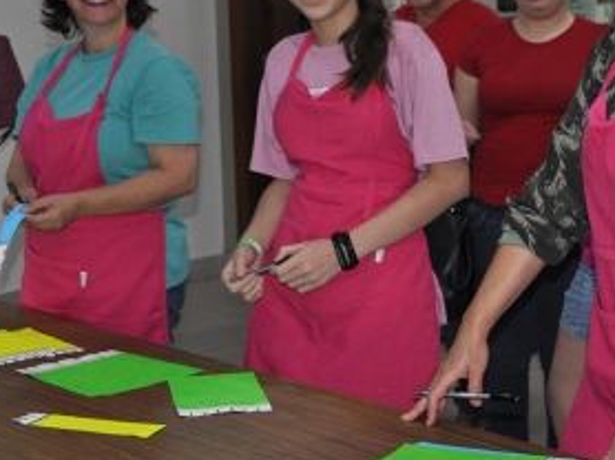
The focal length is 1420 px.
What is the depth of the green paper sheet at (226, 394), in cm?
227.5
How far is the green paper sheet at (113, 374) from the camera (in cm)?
243.6
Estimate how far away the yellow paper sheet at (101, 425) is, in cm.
212.1
